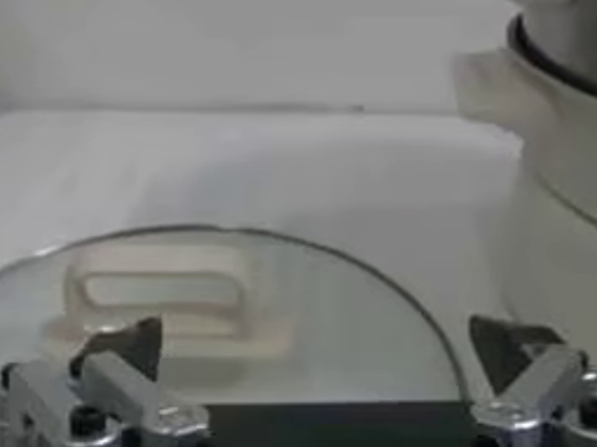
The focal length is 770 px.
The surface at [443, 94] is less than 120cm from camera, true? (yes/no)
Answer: yes
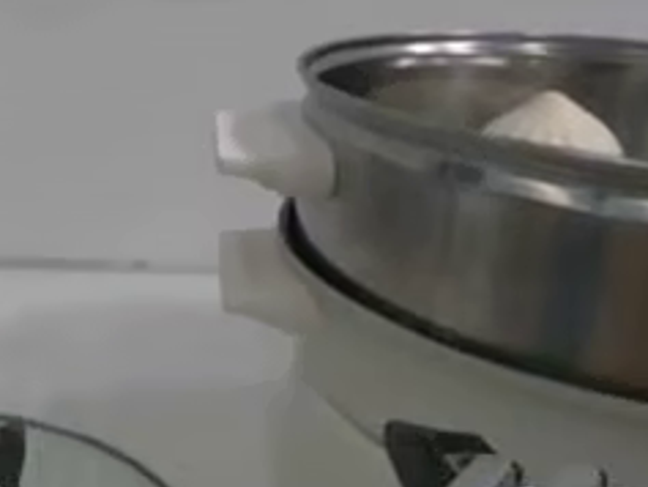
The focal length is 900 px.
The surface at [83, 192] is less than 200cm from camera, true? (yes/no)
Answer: yes
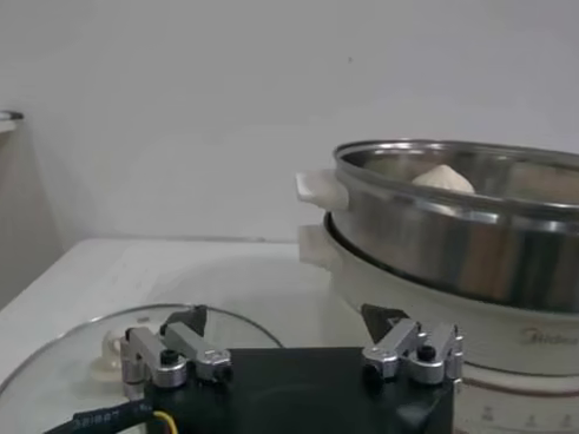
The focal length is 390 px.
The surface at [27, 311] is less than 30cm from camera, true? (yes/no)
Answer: no
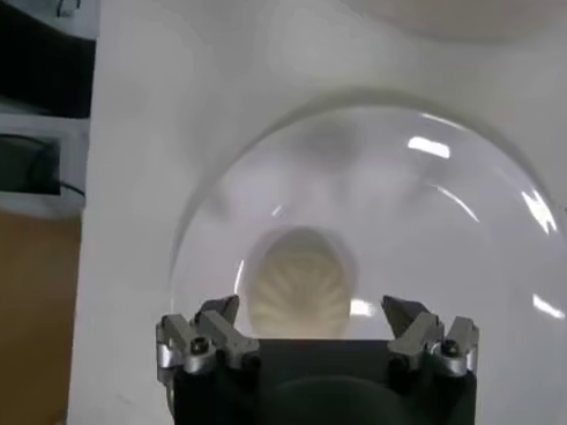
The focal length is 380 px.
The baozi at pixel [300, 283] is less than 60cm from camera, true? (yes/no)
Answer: yes
